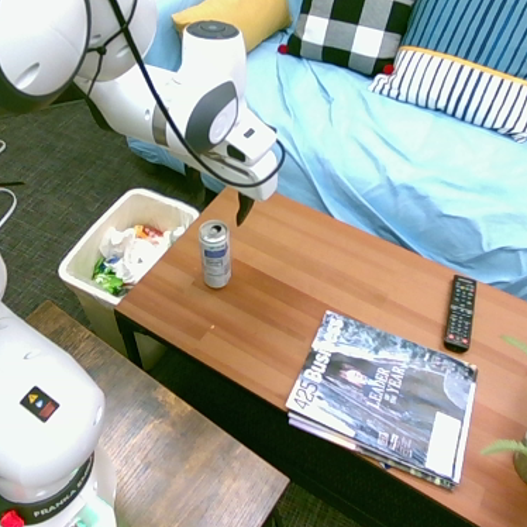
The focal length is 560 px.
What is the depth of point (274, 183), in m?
0.835
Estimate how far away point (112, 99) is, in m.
0.690
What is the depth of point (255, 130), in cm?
79.5
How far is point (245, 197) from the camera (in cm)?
87.5
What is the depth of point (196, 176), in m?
0.928
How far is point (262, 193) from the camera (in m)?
0.826
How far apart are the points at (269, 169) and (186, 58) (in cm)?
21.1
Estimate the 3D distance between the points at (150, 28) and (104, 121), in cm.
25.5
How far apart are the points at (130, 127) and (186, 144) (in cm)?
8.1
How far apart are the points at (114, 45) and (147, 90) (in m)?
0.221
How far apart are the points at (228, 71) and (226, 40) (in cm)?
3.9
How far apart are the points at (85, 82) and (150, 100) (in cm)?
8.3
